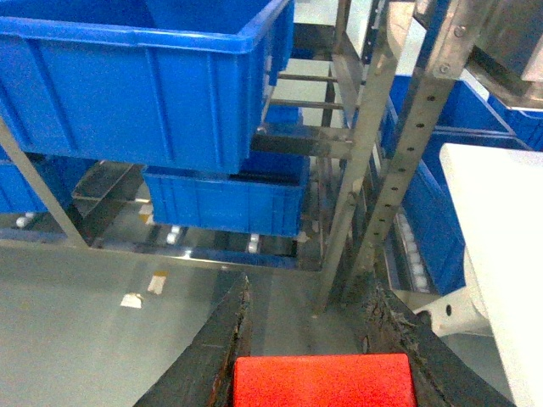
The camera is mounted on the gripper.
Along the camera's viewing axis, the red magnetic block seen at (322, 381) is 0.064 metres out.
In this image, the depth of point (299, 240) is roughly 1.257 metres.
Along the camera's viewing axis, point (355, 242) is 0.881 metres out.
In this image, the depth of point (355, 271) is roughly 0.934 metres.
